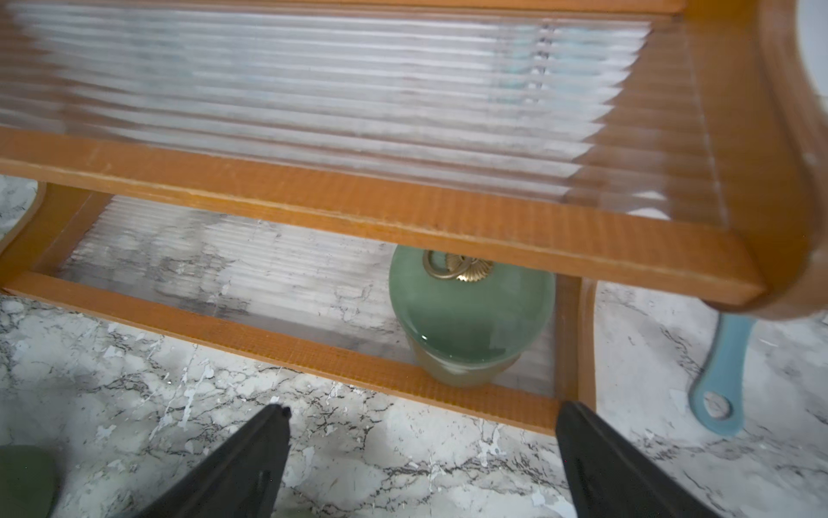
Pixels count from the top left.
**Question:** how far to the tabled green canister near [472, 308] from the fingertips
I need it in inches.
**Answer:** 1.9 inches

